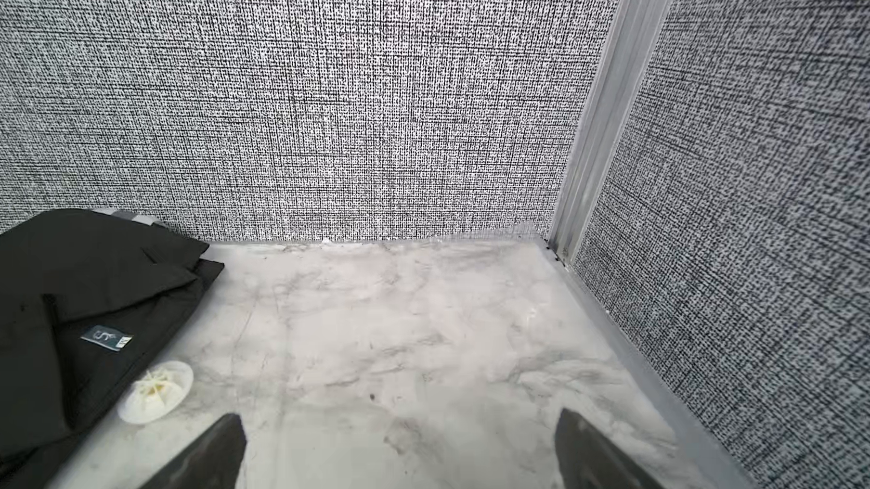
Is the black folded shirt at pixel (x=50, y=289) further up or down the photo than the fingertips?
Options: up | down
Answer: up
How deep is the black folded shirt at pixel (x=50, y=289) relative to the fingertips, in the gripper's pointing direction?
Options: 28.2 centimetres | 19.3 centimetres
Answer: 19.3 centimetres
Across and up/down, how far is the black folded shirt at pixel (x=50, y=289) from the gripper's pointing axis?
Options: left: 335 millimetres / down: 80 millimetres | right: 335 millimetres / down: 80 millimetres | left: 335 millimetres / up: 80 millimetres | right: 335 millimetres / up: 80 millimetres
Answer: left: 335 millimetres / down: 80 millimetres
